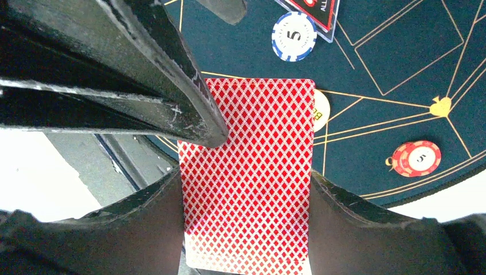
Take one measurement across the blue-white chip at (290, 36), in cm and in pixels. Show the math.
Real span: about 4.0 cm
Edges: (271, 36), (316, 36)
Span in pixels = 316 - 271 = 45 px
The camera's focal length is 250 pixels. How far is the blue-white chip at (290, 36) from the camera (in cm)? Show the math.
Depth = focal length * real span / span in pixels = 250 * 4.0 / 45 = 22.2 cm
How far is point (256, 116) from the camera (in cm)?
11.0
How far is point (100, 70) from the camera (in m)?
0.067
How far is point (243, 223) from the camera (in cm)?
12.1
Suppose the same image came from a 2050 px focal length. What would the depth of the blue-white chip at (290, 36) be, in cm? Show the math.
Depth = focal length * real span / span in pixels = 2050 * 4.0 / 45 = 182.2 cm
